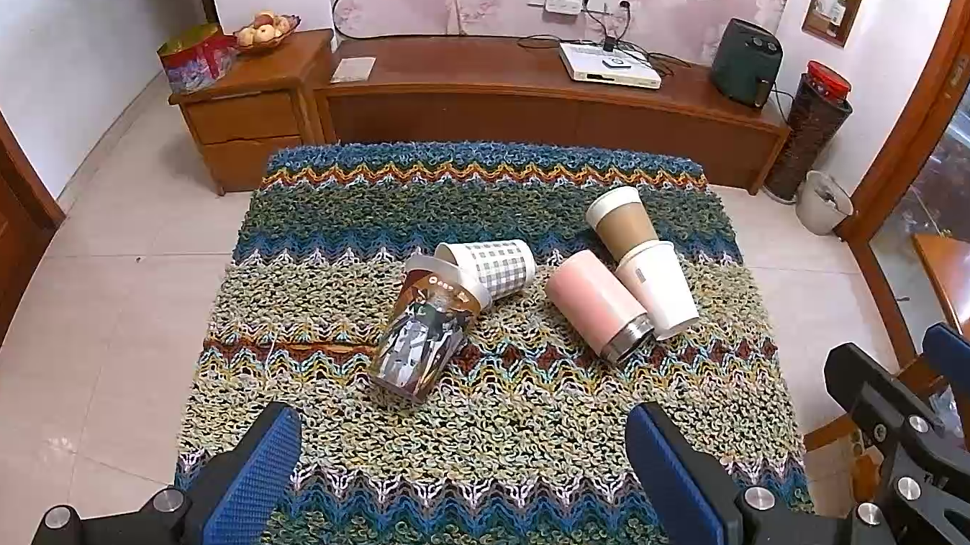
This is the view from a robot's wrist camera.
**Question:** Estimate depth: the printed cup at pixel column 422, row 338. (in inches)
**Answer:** Around 14.6 inches

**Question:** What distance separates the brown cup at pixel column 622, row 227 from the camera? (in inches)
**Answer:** Around 18.0 inches

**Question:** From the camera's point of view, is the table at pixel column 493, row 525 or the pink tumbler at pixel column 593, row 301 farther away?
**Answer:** The pink tumbler

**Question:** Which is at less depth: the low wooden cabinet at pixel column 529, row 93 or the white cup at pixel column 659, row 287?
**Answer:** The white cup

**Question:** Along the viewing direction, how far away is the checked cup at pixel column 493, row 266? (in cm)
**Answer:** Around 41.6 centimetres

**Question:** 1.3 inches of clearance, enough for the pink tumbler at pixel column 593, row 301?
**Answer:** No

